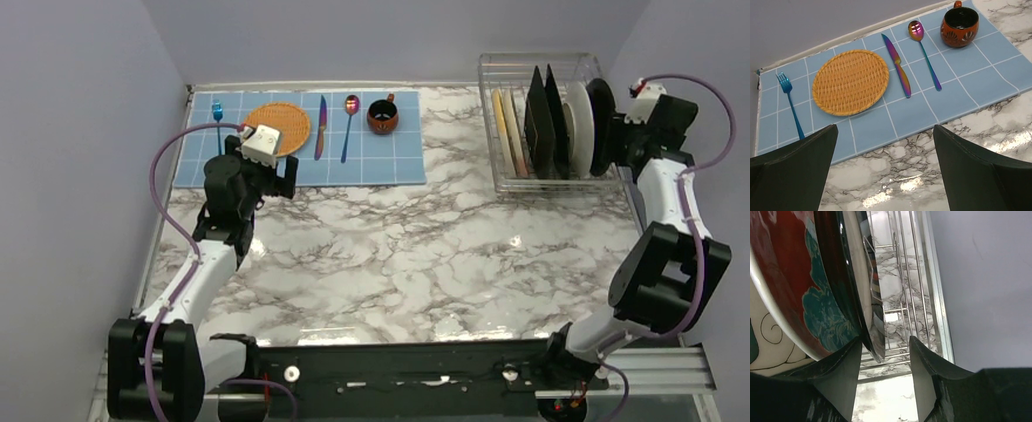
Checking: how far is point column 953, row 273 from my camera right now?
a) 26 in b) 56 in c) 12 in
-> c) 12 in
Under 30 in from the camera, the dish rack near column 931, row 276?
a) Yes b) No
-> a) Yes
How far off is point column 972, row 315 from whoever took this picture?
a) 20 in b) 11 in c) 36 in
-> b) 11 in
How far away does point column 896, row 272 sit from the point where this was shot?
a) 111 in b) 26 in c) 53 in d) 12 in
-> d) 12 in
